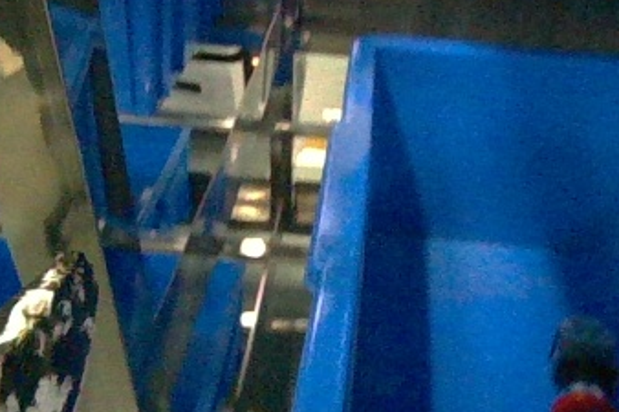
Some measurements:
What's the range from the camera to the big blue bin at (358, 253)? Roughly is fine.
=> 322 mm
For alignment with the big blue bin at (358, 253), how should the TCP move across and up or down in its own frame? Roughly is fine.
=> Left: 2 mm, down: 149 mm
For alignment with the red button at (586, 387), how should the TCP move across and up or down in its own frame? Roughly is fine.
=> Right: 135 mm, down: 292 mm
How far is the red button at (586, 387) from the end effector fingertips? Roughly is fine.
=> 385 mm
